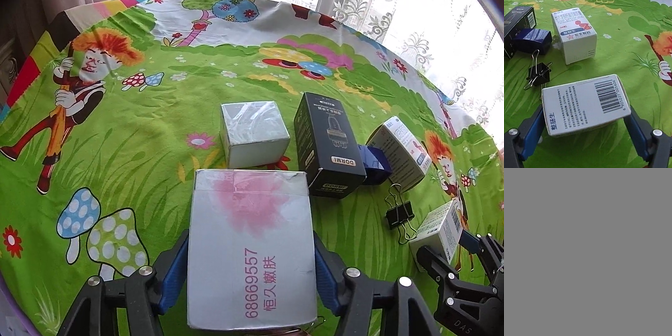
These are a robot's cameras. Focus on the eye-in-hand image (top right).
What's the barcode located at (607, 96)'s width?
0.6 inches
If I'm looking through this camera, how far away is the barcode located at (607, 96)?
4.0 inches
